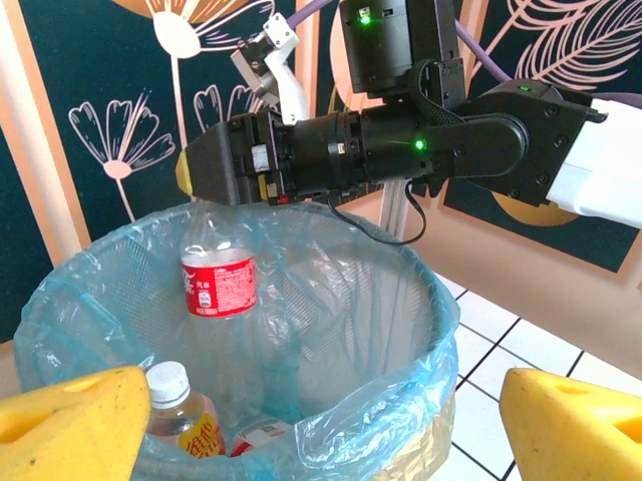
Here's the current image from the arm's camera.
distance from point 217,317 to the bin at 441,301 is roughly 22 cm
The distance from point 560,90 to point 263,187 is 20 cm.
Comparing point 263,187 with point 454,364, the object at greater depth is point 263,187.
